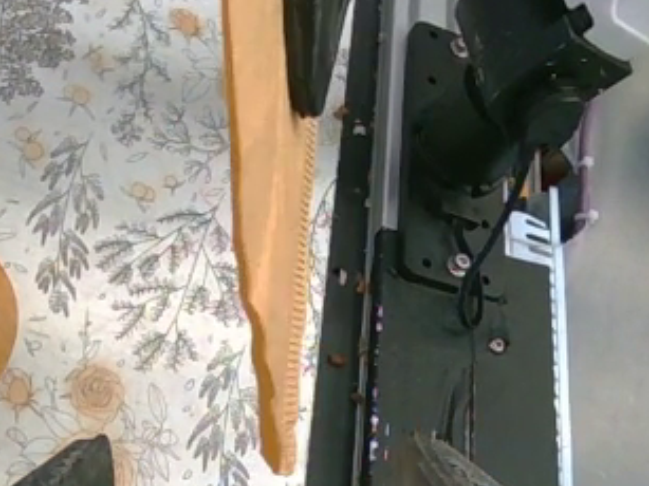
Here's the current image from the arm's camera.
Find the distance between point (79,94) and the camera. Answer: Point (79,94) has a depth from the camera of 20.5 inches.
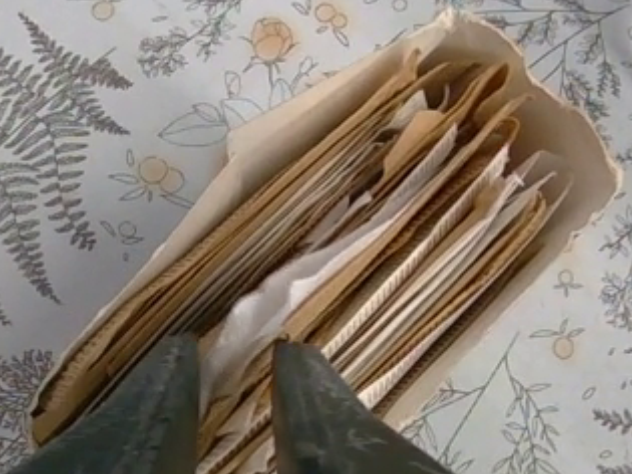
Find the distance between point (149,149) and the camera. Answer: Point (149,149) has a depth from the camera of 12.4 inches.
